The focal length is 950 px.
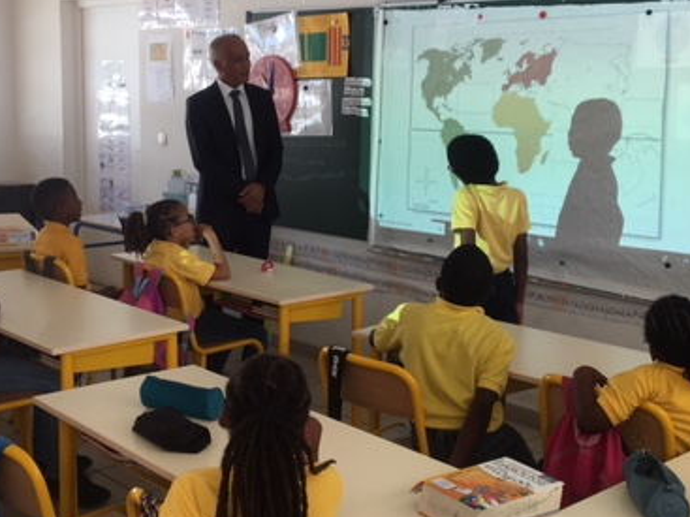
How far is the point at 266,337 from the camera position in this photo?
4.36 m

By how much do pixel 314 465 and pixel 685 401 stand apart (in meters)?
1.14

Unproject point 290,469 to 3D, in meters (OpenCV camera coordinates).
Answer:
(-0.09, 0.35, 1.60)

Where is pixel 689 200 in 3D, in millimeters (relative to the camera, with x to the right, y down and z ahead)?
(1411, -240, 3915)

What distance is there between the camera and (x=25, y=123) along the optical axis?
311 inches

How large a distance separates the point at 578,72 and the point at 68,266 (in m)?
2.42

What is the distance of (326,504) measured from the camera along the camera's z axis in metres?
1.69

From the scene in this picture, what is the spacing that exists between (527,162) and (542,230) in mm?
326

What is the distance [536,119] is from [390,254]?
1.19m

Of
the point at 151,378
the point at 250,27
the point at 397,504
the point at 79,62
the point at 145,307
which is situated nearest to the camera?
the point at 397,504

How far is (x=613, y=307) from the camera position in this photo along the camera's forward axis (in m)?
4.21

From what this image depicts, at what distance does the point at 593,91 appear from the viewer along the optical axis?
4.18 meters

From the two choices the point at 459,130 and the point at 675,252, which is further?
the point at 459,130

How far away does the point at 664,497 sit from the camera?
6.21 ft

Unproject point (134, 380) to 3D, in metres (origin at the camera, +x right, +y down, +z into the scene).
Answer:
(-0.60, 0.35, 2.70)

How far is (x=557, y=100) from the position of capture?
431 centimetres

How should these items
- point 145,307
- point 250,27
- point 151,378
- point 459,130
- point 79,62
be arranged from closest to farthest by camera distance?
point 151,378 → point 145,307 → point 459,130 → point 250,27 → point 79,62

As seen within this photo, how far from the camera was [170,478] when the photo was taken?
82.5 inches

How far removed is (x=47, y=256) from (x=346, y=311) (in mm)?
1902

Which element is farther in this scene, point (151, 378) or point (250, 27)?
point (250, 27)

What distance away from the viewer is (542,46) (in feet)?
14.2

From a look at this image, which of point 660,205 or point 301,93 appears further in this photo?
point 301,93

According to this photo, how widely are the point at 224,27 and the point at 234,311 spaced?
2.39 metres
